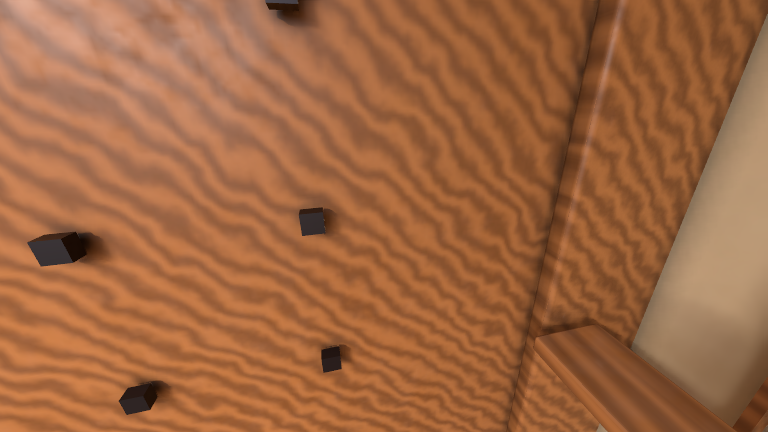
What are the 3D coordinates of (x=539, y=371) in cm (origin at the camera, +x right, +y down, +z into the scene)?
(32.1, 32.1, 56.0)

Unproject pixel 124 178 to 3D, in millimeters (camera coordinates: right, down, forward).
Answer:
(-300, -43, 313)

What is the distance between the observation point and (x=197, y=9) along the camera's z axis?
0.28m

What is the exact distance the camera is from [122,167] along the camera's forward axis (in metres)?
0.31

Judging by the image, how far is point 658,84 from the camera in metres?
0.38

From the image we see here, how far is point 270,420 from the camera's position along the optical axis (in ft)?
1.64

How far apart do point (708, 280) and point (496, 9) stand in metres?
0.57

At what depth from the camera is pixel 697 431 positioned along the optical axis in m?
0.33

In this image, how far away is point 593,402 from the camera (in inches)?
14.45

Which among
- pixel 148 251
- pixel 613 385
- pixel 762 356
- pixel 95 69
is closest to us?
pixel 95 69

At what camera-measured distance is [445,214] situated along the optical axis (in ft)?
1.39

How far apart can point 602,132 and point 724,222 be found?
0.911 feet

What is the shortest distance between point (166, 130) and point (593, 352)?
0.67 metres

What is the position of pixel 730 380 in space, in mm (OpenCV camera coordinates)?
(577, 274, 451)

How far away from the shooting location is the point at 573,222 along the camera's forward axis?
1.426 ft

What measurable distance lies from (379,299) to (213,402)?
1.079ft

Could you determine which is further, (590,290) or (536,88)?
(590,290)

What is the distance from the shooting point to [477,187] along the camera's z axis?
41.9cm

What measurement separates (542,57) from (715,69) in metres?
0.26

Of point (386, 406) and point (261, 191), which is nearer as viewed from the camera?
point (261, 191)

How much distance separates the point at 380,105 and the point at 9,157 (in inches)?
15.80

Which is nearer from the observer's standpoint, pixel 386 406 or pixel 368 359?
pixel 368 359

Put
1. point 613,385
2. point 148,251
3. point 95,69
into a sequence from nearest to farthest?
point 95,69 < point 148,251 < point 613,385
